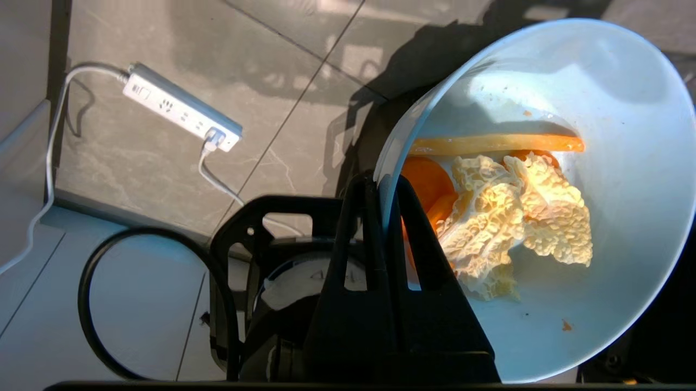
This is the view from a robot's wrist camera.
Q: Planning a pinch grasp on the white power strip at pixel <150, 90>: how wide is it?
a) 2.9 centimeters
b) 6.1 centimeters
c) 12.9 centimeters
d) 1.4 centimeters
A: b) 6.1 centimeters
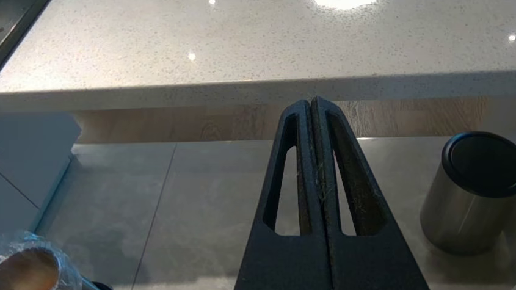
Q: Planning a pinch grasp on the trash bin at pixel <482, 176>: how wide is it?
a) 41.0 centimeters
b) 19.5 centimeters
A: b) 19.5 centimeters
